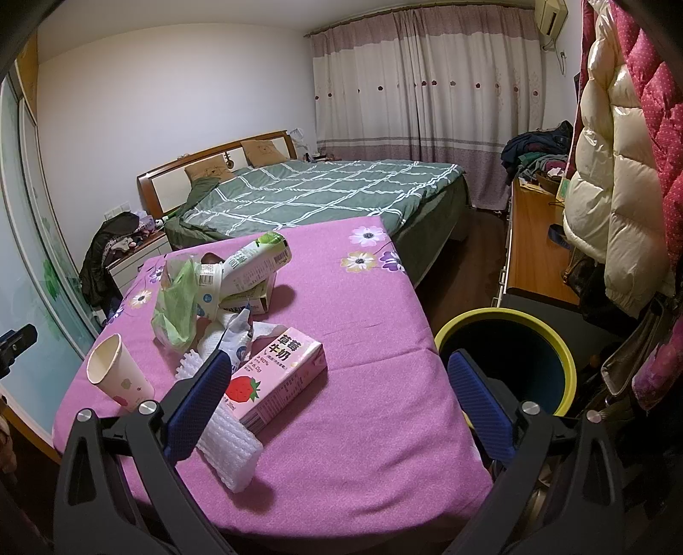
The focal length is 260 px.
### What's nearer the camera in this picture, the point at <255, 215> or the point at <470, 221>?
I'd say the point at <255, 215>.

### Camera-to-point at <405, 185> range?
That's 1.46 m.

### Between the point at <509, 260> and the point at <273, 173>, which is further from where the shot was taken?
The point at <273, 173> lies farther out.

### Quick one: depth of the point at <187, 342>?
Somewhere near 0.29 m.

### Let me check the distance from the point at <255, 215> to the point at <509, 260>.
I'd say 1.24 m.

